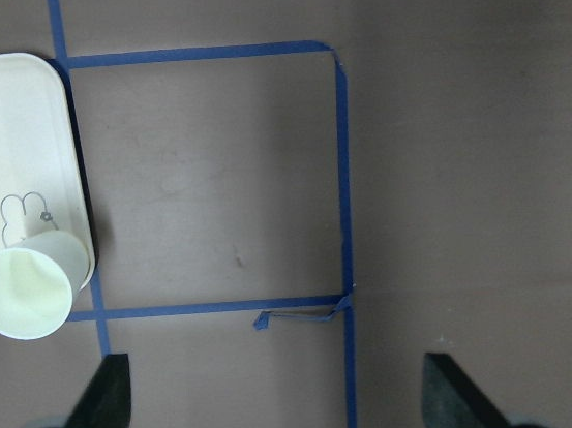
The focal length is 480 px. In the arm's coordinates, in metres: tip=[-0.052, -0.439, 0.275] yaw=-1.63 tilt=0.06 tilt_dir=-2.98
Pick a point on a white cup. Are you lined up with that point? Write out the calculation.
White cup: pixel (26, 286)
Where the gripper would land: (255, 202)
Offset right in the picture ≈ -0.208 m
Offset up in the picture ≈ -0.069 m
Picture right, in the arm's axes = (cos(yaw), sin(yaw)) = (cos(-1.63), sin(-1.63)) = (-0.059, -0.998)
Picture up, in the arm's axes = (-sin(yaw), cos(yaw)) = (0.998, -0.059)
Move = offset right × picture right + offset up × picture up = -0.208 × (-0.059, -0.998) + (-0.069) × (0.998, -0.059) = (-0.057, 0.212) m
Goal = tip + move = (-0.052, -0.439) + (-0.057, 0.212) = (-0.109, -0.227) m
Length of the move = √((-0.057)² + 0.212²) = 0.220 m
Lined up (within 0.02 m)? 0.220 ≥ 0.02, so no
